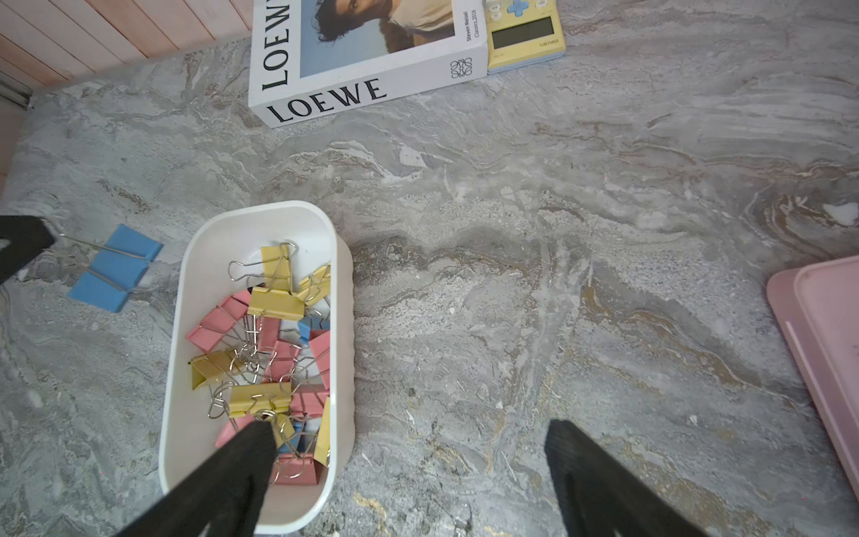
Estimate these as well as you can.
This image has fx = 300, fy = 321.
Ignoring sideways offset, the white storage box @ <231, 237> is ahead of the fingertips along the tool axis by 22.7 cm.
Distance from the claw tips to the yellow clip @ <273, 303> is estimated at 24.6 cm.
Laterally, the white storage box @ <231, 237> lies away from the gripper tips by 19.0 cm left.
